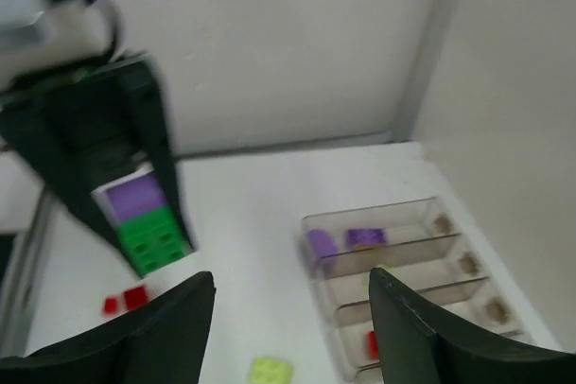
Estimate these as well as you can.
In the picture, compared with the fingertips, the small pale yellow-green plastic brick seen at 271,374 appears lower.
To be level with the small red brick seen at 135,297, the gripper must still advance 167 mm.
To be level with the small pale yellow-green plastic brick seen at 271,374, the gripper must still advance 73 mm.
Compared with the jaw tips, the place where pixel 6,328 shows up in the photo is lower.
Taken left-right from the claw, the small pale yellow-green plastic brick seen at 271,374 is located 34 mm left.
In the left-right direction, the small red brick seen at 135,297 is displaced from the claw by 217 mm left.
